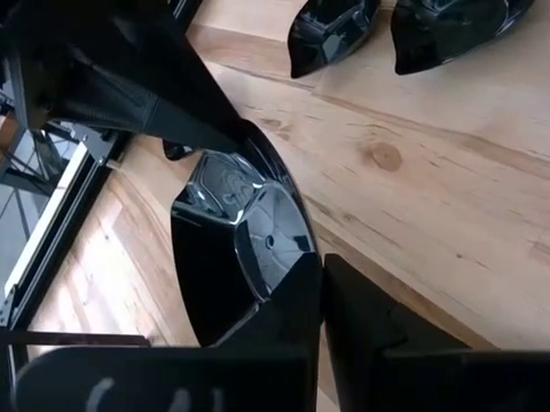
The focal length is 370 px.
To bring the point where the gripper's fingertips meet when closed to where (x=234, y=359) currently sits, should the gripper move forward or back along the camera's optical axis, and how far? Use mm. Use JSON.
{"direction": "back", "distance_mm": 74}

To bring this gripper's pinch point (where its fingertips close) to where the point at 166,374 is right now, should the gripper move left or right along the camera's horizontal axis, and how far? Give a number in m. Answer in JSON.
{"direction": "left", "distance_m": 0.025}

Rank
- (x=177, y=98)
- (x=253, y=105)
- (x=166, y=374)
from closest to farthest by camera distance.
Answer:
(x=166, y=374)
(x=177, y=98)
(x=253, y=105)

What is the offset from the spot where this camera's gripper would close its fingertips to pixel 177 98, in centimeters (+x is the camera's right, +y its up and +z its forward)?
(-5.1, 6.0, 3.1)

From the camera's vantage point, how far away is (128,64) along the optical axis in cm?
13.1

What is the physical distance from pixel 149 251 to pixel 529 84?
0.385 metres

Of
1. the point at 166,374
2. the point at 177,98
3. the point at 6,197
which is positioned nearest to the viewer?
the point at 166,374

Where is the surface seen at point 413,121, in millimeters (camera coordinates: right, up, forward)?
(95, 58, 253)

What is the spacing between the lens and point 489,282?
191 mm

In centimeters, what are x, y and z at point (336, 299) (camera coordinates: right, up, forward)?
(1.4, -2.1, 8.4)

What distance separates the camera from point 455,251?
8.18 inches

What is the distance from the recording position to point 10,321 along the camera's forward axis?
0.592 meters

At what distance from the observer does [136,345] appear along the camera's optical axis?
1.224ft

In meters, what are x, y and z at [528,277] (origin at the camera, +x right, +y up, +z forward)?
(0.128, -0.036, 0.180)

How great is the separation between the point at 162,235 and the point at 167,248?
2.3cm

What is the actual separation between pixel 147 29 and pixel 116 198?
43.0 centimetres

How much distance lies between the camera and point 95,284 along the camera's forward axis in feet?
1.611

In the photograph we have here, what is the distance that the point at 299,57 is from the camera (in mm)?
326

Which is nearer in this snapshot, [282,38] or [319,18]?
[319,18]

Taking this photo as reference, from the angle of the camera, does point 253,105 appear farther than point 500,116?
Yes

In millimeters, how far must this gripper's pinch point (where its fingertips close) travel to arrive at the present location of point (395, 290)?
134

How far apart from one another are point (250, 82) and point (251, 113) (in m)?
0.043

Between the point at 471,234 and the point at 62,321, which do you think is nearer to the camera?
the point at 471,234

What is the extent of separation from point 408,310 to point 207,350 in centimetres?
4.8

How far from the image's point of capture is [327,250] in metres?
0.268

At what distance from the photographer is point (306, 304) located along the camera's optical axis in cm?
7.2

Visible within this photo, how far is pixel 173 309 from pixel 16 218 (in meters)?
4.376
